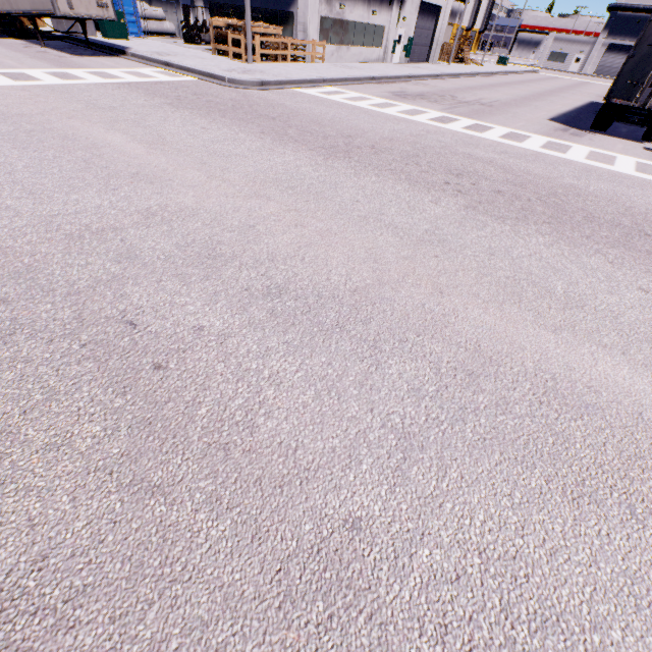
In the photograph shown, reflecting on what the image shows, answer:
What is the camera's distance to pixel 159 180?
589 centimetres

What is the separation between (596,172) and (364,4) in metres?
25.9

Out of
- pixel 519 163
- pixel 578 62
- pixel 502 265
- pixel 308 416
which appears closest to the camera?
pixel 308 416

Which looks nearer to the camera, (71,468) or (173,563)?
(173,563)

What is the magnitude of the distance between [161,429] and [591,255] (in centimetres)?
667

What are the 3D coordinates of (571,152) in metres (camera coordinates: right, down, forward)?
(8.29, -5.88, 11.03)

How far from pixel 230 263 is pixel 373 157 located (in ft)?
19.3

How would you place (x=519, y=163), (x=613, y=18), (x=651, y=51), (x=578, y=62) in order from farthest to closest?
(x=578, y=62) → (x=613, y=18) → (x=651, y=51) → (x=519, y=163)

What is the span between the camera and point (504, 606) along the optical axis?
1.90 meters

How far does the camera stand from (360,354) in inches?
128

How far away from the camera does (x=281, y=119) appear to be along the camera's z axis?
10.3 metres

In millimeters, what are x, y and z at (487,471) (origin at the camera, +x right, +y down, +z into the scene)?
(1237, 1112, 2498)

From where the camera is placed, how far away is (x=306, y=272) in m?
4.21

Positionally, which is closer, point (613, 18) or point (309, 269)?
point (309, 269)

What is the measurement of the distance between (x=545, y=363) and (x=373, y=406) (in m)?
2.02

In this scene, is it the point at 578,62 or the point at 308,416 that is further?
the point at 578,62

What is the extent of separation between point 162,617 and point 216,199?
214 inches

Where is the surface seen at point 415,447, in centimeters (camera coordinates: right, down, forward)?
(71, 96, 258)

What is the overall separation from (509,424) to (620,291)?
3448 millimetres

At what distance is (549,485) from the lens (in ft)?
8.08

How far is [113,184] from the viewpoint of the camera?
557 cm

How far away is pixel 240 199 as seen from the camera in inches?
223

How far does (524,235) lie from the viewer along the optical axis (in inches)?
225
